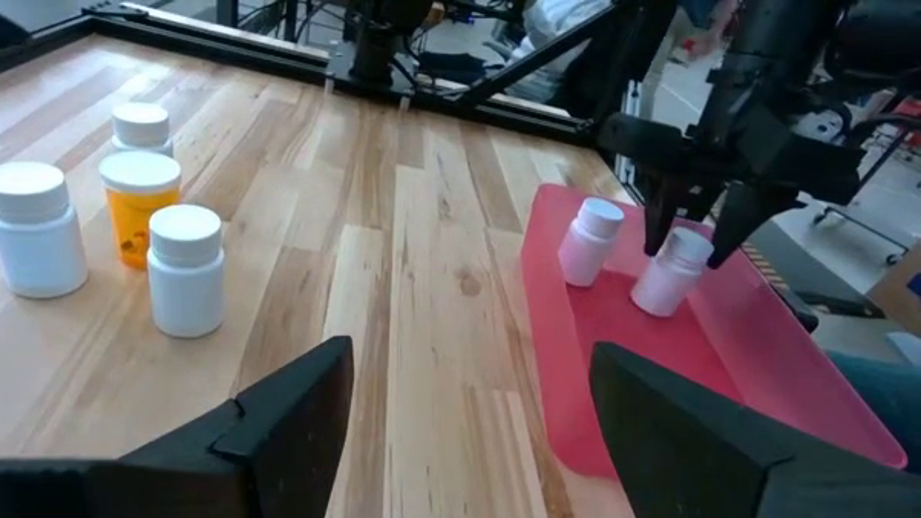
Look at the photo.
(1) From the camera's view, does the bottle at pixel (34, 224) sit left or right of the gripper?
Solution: left
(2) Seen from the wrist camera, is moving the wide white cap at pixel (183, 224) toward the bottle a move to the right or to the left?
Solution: left
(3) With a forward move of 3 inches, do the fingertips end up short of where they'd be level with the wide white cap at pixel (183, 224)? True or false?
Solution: true
